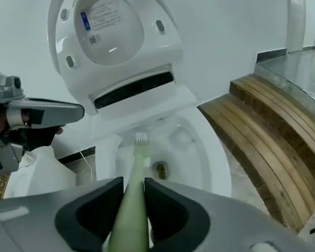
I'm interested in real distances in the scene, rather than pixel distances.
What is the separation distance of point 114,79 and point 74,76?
12.7cm

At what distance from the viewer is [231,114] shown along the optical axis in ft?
2.39

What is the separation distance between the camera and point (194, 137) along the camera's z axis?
1.168 feet

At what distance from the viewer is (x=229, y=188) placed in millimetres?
217

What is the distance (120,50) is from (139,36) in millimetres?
84

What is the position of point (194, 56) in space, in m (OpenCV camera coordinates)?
(0.234, -0.409, 0.595)

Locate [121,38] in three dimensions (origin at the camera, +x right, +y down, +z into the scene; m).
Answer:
(-0.110, -0.305, 0.307)

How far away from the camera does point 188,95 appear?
403 mm

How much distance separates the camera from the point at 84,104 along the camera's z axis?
12.74 inches

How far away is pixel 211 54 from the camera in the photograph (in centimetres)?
61.5

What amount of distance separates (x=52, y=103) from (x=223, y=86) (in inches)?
39.79

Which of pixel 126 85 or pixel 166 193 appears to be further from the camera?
pixel 126 85

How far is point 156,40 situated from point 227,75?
2.407 feet

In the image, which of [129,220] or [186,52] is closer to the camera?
[129,220]

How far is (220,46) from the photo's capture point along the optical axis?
588 mm

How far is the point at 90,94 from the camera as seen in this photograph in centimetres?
31.7

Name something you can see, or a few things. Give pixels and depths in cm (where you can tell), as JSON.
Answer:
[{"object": "handle", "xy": [128, 227], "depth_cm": 6.5}, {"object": "bristles", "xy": [140, 140]}]
